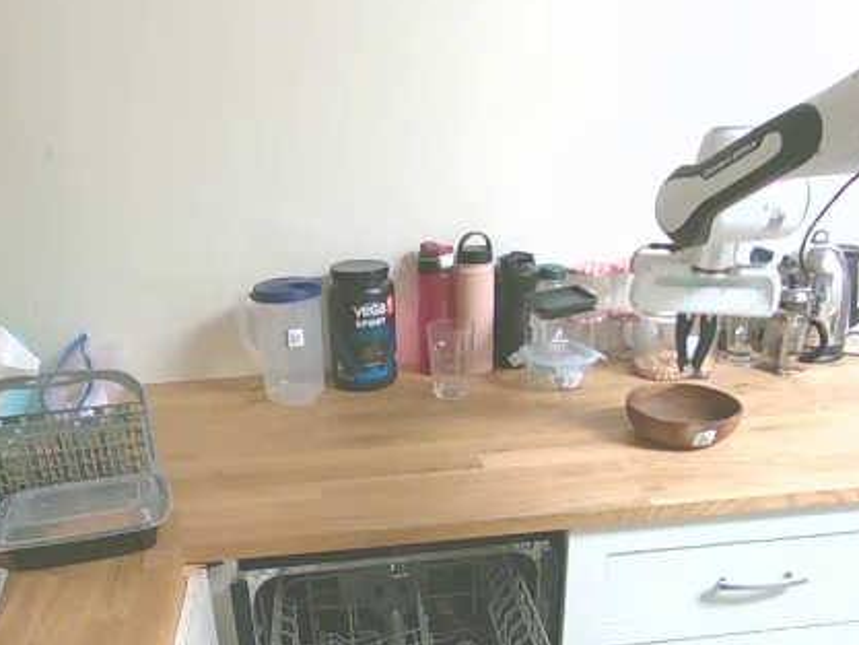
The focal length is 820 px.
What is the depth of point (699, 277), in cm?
113.6
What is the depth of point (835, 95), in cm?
80.5
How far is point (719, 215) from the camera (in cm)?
95.8
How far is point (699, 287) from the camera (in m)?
1.155
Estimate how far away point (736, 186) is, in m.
0.902
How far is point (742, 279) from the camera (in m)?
1.136
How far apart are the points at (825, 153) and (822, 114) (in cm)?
3.8
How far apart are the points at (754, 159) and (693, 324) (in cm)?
34.6
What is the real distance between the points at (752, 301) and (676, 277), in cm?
11.1
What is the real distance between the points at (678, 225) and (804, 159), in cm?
17.8
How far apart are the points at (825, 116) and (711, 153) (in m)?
0.256
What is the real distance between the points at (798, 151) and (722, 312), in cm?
36.5
